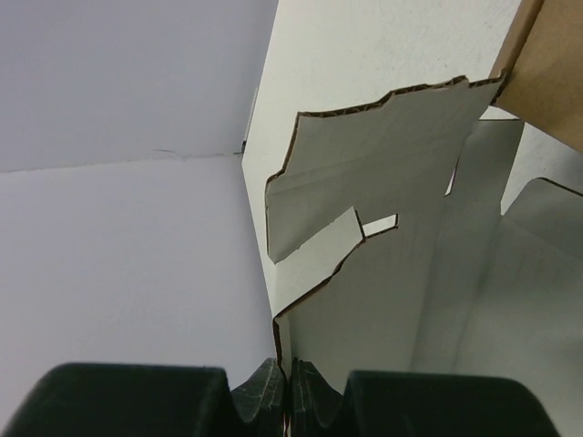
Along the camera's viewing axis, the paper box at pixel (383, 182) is 5.2 inches out.
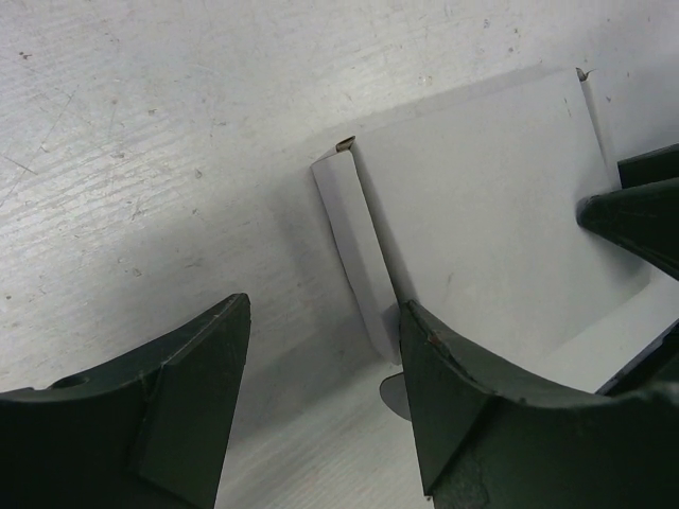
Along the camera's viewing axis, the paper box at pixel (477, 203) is 6.2 inches out.
